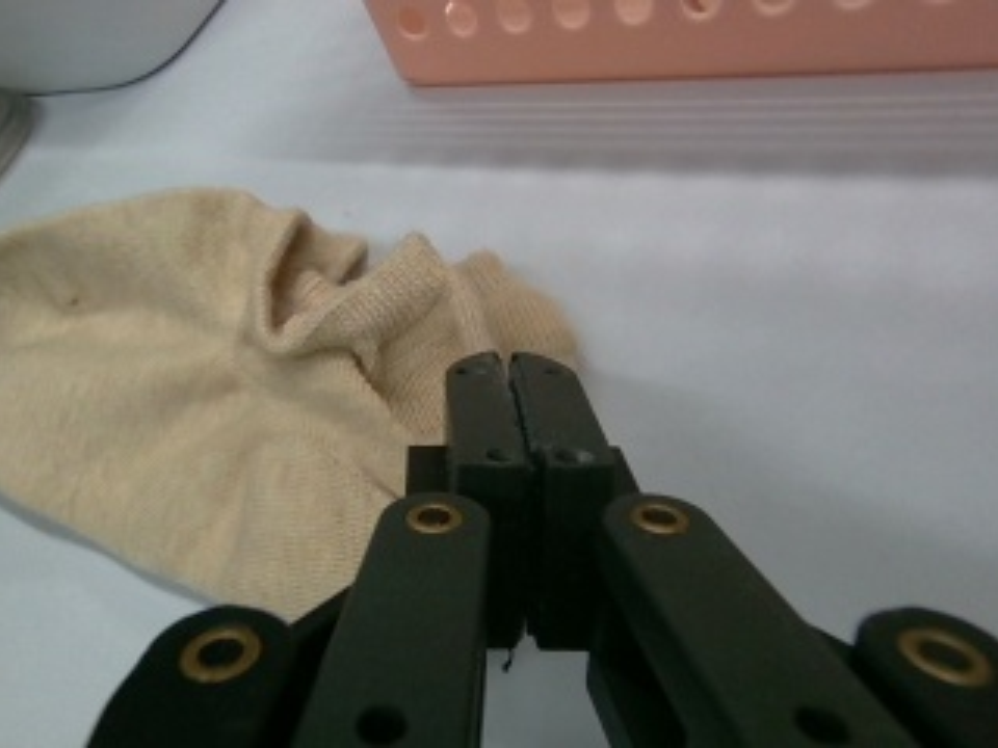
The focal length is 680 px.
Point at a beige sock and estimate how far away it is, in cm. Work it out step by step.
Position in the image: (182, 388)
Edge pixels: (135, 563), (315, 225)
Size in the image = √((315 − 135)² + (563 − 225)²) = 383 px
True size ≈ 8.5 cm
Depth = focal length × true size ÷ size in the image = 680 × 8.5 ÷ 383 = 15.1 cm
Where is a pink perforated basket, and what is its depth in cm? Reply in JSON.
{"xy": [453, 38], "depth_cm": 18.1}
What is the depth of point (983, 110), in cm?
13.7
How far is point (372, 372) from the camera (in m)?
0.130
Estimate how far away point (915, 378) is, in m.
0.112
